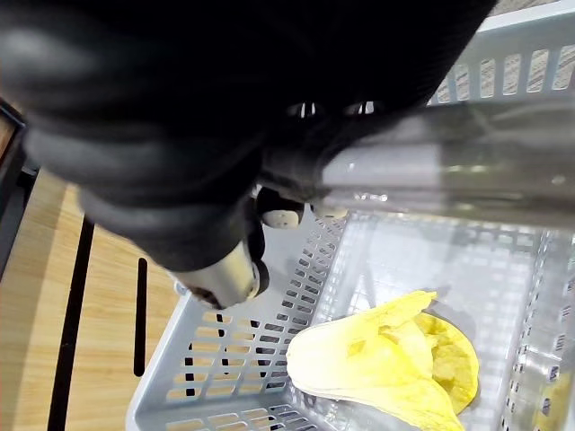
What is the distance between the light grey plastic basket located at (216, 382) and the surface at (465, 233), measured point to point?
30.3 centimetres
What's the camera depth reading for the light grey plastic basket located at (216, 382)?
26.3 centimetres
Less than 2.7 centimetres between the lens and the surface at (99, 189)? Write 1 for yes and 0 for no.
0
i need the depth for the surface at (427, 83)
6.5 centimetres
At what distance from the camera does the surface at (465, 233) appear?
29.7 centimetres
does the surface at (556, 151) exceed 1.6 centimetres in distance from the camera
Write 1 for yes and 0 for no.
1
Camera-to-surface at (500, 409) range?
23.7 centimetres
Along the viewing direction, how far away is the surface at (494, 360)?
25.2 centimetres
